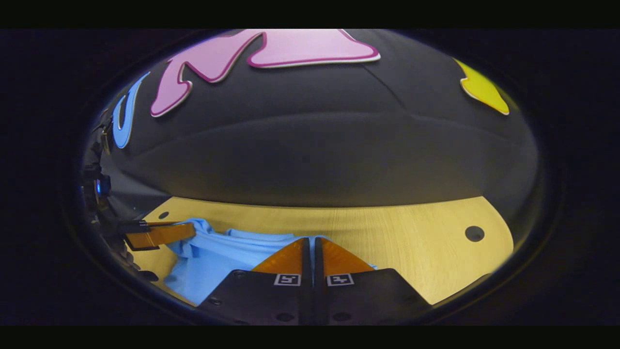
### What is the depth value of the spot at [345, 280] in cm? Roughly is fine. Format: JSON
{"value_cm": 6}

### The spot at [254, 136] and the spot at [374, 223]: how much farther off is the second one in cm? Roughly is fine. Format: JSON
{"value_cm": 8}

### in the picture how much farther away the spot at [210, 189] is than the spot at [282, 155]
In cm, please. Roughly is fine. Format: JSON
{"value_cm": 10}

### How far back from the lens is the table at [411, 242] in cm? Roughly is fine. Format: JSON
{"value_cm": 20}

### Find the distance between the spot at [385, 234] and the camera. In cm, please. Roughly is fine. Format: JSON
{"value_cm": 23}

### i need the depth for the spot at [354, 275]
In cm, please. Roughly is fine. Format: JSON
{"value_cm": 7}

